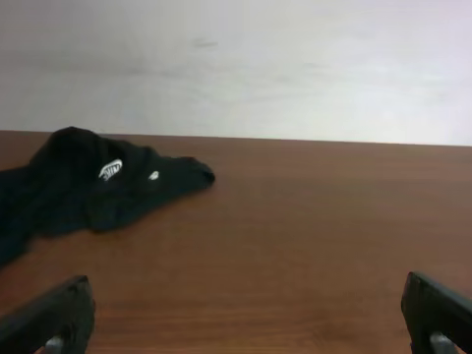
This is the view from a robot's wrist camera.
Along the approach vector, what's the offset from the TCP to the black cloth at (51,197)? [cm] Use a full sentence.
Depth-wise, along the approach, the black cloth at (51,197) lies in front of the fingers by 25.6 cm.

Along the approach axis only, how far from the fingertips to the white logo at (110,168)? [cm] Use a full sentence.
The remaining forward travel before the fingers are even with the white logo at (110,168) is 31.6 cm.

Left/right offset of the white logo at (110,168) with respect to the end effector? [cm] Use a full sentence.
The lateral offset of the white logo at (110,168) from the gripper fingertips is 18.7 cm left.

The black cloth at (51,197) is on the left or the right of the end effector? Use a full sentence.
In the photo, the black cloth at (51,197) is found to the left of the gripper.

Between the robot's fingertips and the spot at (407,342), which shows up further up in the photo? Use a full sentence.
The robot's fingertips are further up in the photo.

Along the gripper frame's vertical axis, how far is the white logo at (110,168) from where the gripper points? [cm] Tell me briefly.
Go 10.4 cm down.

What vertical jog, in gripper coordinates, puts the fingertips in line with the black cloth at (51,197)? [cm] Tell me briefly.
Move the gripper 11.4 cm down.

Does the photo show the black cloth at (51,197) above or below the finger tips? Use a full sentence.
The black cloth at (51,197) appears above the finger tips in the photo.

